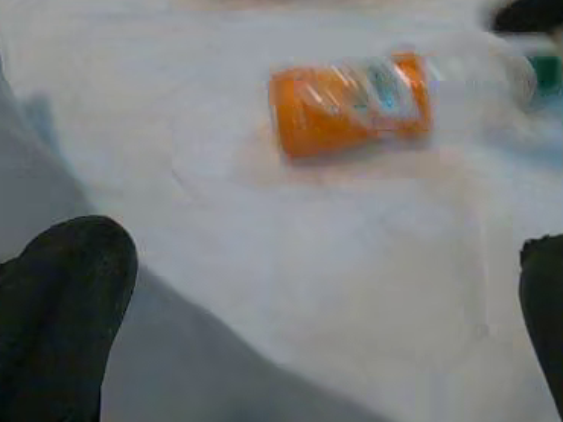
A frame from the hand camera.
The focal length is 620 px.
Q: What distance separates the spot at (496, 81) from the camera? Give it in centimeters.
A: 40.0
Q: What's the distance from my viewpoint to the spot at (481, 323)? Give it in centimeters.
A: 34.2
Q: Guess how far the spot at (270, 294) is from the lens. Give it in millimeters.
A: 361
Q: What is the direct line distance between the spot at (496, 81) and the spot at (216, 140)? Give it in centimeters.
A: 18.9
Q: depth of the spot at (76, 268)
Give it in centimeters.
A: 8.2
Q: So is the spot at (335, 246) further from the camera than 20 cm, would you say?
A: yes
